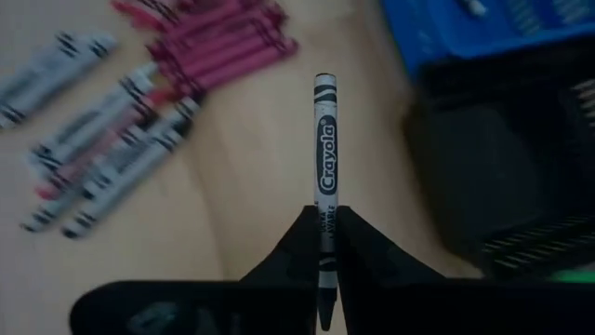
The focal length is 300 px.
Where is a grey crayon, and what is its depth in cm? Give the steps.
Location: (165, 140)
Edge pixels: (73, 237), (197, 103)
Size in pixels = sqrt((197 - 73)**2 + (237 - 103)**2) = 183 px
True size ~ 10.1 cm
Depth = focal length * true size / size in pixels = 300 * 10.1 / 183 = 16.6 cm
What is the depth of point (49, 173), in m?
0.166
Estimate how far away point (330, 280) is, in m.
0.093
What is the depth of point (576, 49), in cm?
17.1
